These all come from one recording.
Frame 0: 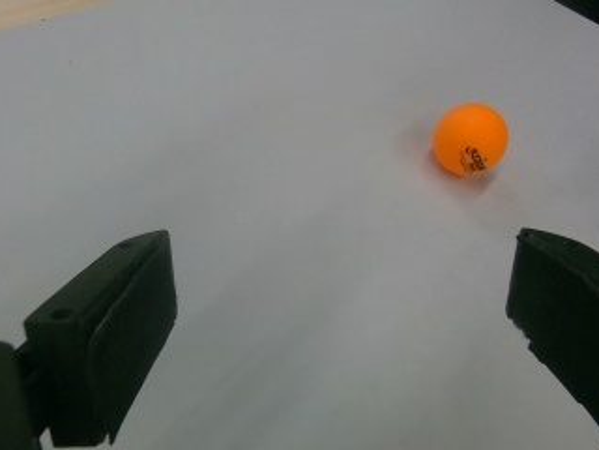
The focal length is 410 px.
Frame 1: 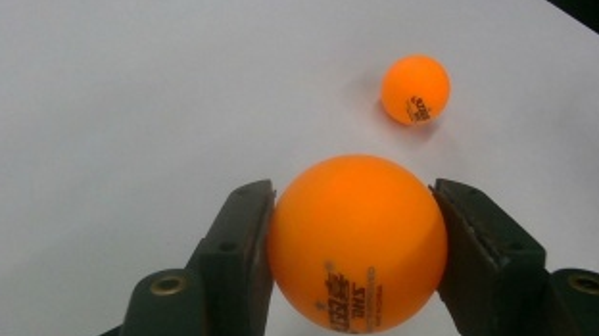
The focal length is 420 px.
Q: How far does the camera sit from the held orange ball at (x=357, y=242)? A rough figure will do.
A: approx. 7 cm
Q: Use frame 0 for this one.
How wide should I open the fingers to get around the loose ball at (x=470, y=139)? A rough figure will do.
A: approx. 4 cm
